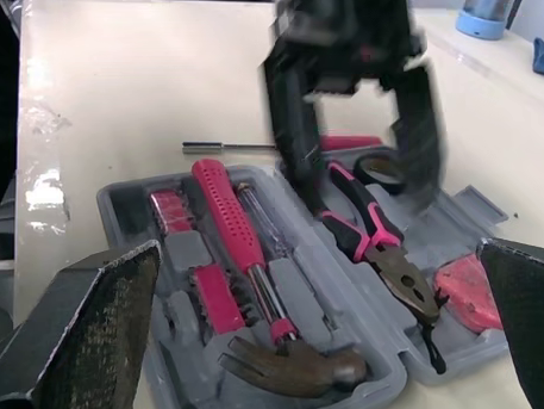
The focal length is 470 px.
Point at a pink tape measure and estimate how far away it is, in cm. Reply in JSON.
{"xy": [470, 292], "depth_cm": 27.9}
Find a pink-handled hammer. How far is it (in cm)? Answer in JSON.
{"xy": [252, 270], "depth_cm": 26.8}
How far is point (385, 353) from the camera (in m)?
0.238
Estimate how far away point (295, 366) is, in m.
0.222
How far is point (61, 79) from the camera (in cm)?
47.0
